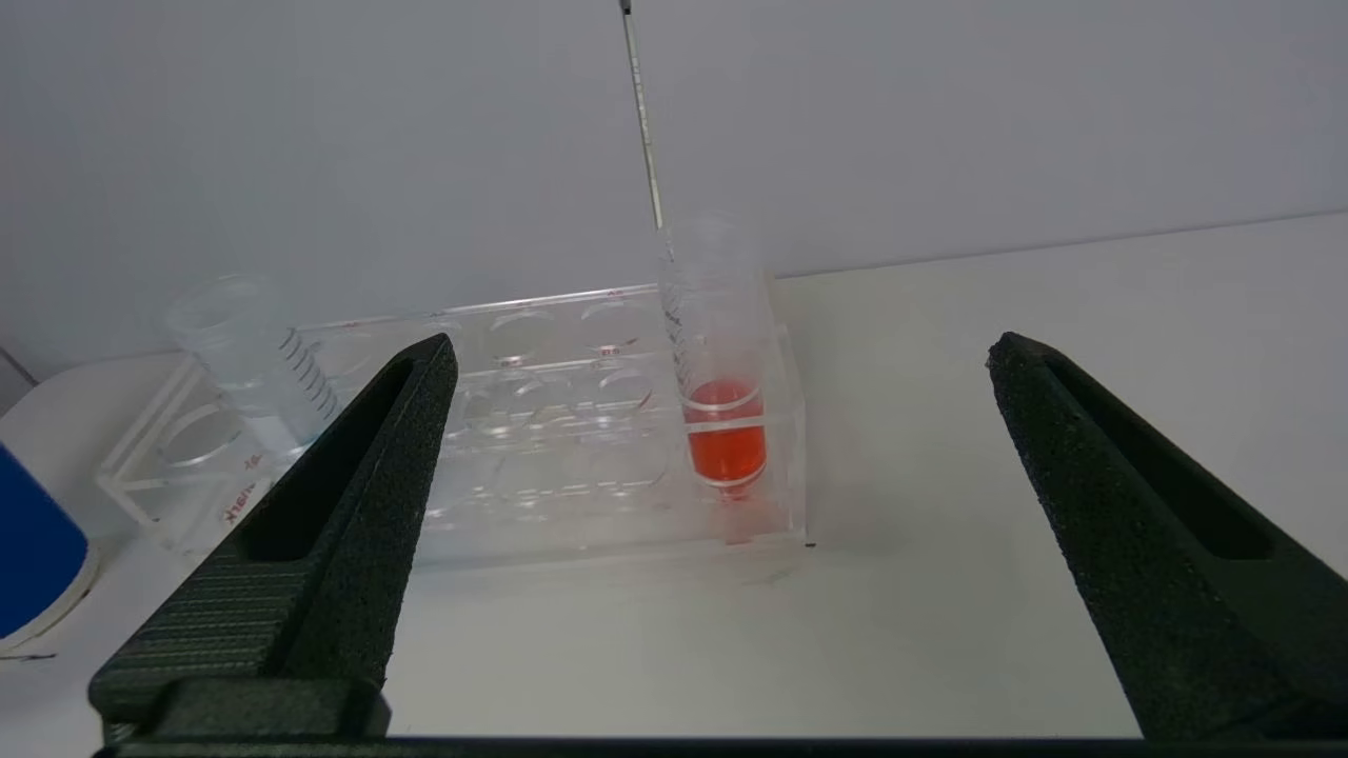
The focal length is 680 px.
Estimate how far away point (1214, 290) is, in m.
0.355
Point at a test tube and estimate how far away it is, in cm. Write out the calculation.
Pixel: (226, 324)
Endpoints: (223, 390), (295, 331)
Size in pixels = sqrt((295 - 223)^2 + (390 - 331)^2) = 93 px
True size ≈ 2.8 cm
Distance from the camera = focal length * true size / size in pixels = 680 * 2.8 / 93 = 20.5 cm
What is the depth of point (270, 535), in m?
0.078
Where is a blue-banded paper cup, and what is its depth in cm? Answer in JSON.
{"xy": [48, 561], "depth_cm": 28.0}
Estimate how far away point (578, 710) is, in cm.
23.1
